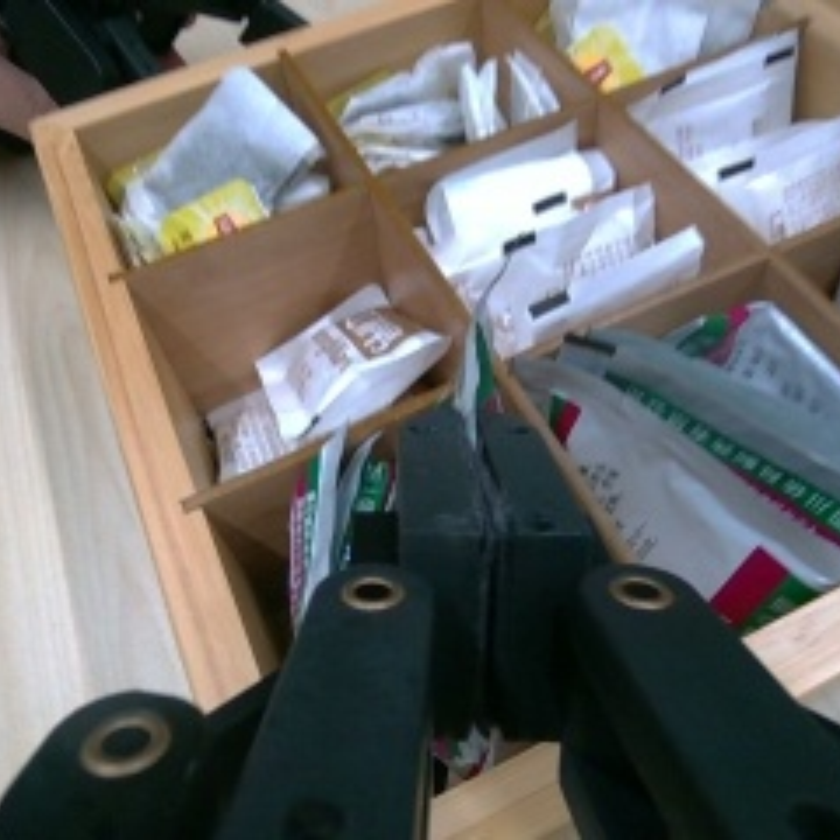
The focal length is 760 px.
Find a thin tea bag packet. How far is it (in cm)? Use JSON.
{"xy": [351, 362], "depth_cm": 18.7}
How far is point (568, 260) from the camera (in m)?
0.19
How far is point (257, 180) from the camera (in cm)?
21.8
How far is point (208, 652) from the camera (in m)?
0.13
